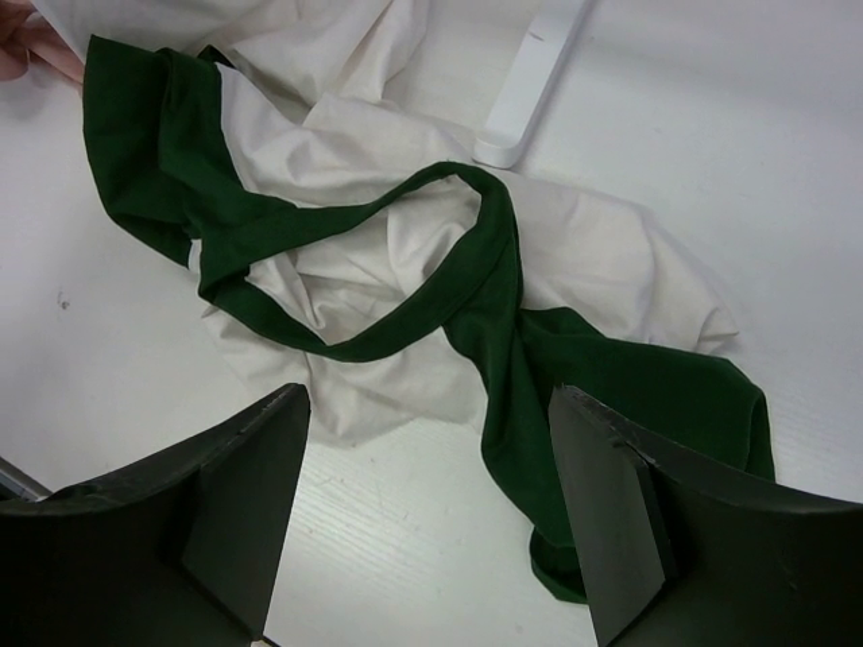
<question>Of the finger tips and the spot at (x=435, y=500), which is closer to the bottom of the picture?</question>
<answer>The spot at (x=435, y=500)</answer>
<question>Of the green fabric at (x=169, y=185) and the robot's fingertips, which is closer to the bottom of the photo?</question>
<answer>The robot's fingertips</answer>
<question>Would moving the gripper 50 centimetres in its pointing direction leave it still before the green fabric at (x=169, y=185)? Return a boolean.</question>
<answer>False</answer>
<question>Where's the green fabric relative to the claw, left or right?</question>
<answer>left</answer>
